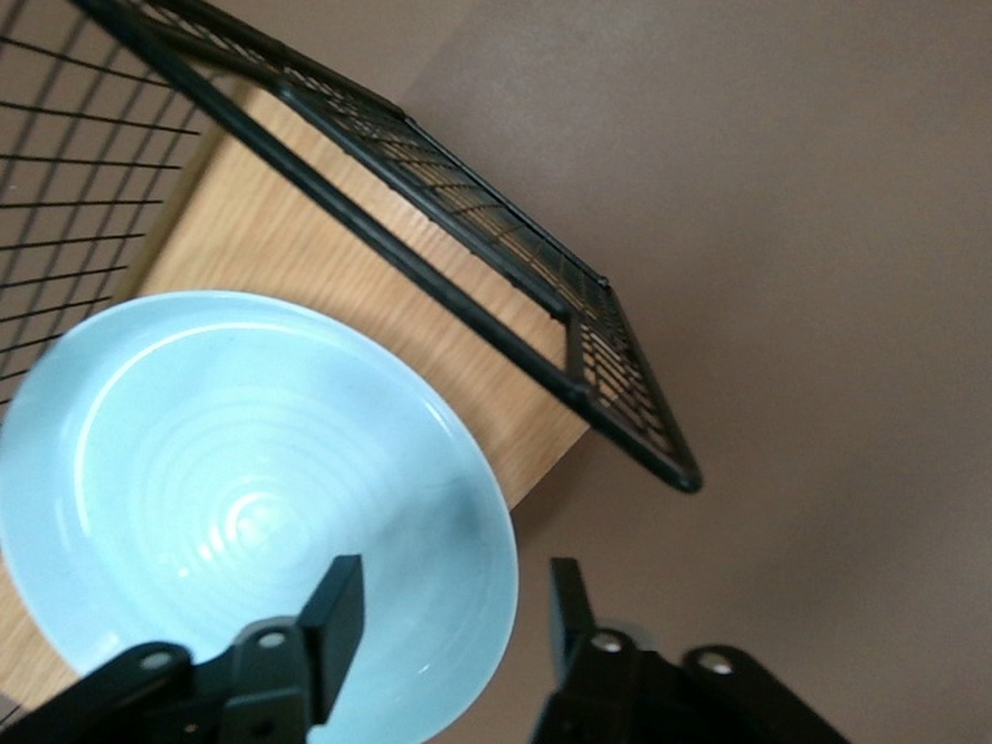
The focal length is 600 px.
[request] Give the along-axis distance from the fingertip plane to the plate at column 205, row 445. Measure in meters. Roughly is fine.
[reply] 0.05 meters
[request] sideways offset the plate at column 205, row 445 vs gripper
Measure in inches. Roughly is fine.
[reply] left by 4 inches
